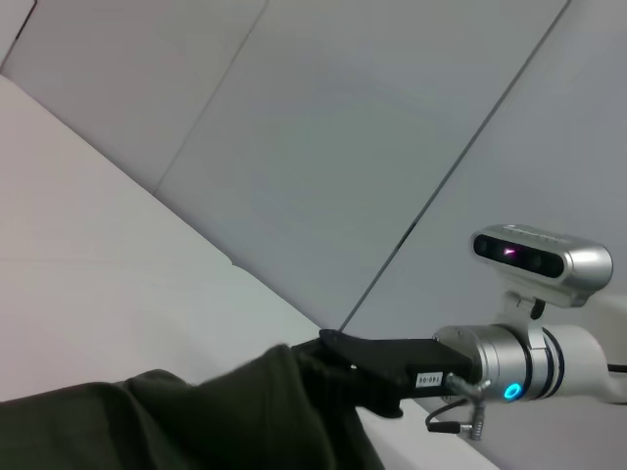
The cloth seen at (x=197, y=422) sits 14.4 inches from the camera.
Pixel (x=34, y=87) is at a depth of 41.6 inches.
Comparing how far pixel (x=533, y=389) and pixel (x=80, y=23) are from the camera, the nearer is pixel (x=533, y=389).
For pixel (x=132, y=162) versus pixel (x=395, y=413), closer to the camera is pixel (x=395, y=413).
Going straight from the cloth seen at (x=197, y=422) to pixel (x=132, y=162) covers 27.9 inches.
